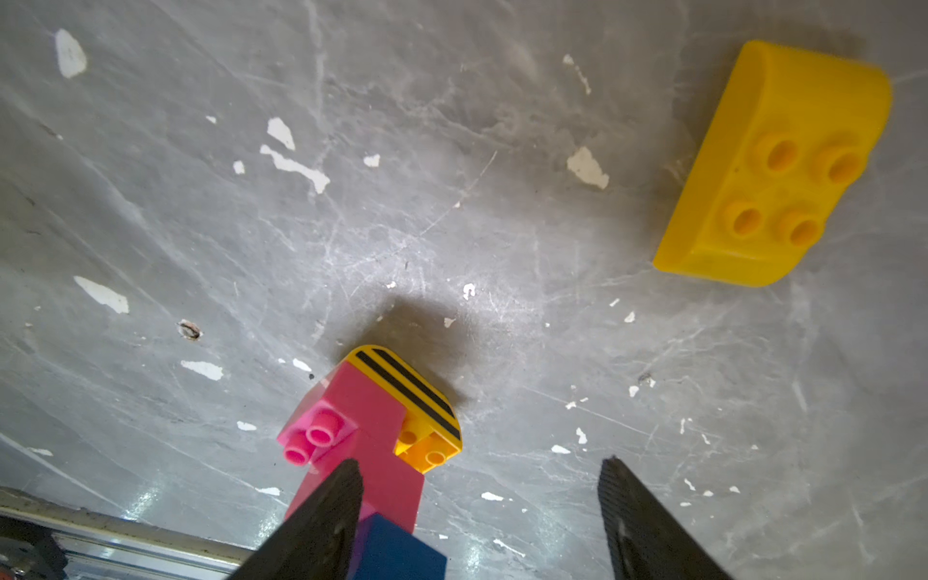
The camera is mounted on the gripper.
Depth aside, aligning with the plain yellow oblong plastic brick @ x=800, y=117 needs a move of 8.4 cm to the right and 8.8 cm up.
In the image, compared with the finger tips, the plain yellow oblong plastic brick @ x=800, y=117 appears higher.
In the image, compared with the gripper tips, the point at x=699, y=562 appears lower.
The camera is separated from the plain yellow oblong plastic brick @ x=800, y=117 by 8.5 cm.
